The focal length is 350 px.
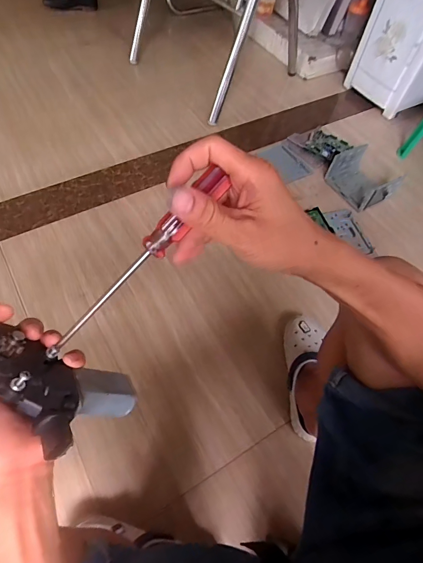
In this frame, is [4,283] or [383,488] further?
[4,283]

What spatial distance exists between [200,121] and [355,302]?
1.13 meters

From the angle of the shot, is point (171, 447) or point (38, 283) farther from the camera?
point (38, 283)

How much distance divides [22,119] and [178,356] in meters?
1.01

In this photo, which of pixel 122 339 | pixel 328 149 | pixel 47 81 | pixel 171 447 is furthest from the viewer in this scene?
pixel 47 81

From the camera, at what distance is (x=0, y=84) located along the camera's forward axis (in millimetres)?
1299

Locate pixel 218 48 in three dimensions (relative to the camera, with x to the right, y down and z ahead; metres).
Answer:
(0.030, -1.075, 1.610)

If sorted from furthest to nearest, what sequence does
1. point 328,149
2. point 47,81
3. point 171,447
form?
point 47,81, point 328,149, point 171,447

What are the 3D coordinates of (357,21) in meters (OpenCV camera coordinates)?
(0.534, -0.956, 1.281)

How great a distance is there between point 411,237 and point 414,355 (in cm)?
82.4

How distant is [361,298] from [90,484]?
635mm

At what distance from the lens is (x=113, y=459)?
0.69 metres

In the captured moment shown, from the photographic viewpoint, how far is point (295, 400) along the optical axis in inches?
29.30

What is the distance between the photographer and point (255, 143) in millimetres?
1250

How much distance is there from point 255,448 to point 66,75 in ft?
4.82

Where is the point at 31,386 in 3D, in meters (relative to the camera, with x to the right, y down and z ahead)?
(-0.133, 0.078, 0.258)

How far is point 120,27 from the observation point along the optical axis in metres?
1.55

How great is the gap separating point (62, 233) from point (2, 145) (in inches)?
17.38

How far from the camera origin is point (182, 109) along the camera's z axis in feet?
4.23

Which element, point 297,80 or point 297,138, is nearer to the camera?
point 297,138

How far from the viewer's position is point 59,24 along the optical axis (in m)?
1.55

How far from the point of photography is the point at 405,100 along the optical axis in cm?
114.0

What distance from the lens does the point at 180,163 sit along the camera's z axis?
0.26 m
